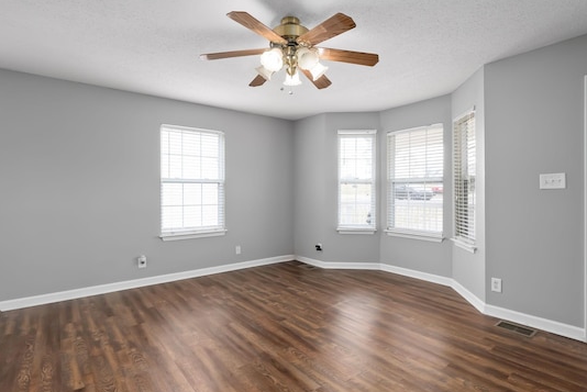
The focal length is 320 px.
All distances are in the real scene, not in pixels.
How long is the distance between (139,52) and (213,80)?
2.90 ft

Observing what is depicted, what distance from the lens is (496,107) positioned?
3.06 meters

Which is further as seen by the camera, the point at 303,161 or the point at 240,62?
the point at 303,161

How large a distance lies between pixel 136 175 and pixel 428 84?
153 inches

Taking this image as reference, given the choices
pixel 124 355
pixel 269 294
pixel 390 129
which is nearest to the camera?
pixel 124 355

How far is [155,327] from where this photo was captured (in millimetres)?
3062

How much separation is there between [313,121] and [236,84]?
1.85 metres

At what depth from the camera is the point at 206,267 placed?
4970 millimetres

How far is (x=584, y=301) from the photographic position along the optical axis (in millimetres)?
2523

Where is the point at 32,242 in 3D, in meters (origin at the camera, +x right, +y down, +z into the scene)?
(-2.87, 0.51, 3.77)

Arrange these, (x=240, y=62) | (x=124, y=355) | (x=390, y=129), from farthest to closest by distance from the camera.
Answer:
(x=390, y=129)
(x=240, y=62)
(x=124, y=355)

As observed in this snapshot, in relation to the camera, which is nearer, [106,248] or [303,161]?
[106,248]

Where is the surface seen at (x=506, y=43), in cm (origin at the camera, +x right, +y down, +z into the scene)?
(187, -134, 269)

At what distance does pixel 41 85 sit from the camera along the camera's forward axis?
380 centimetres

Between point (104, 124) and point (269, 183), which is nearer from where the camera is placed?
point (104, 124)

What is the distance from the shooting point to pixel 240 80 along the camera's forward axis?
3.79 meters

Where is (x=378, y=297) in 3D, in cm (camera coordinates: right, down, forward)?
(101, 119, 375)

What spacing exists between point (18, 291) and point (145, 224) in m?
1.41

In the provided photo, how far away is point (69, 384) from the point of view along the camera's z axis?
2.21m

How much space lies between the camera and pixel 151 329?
3015 millimetres

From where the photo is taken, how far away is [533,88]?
2.80 meters

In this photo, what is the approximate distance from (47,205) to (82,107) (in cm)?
122

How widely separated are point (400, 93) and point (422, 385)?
338 centimetres
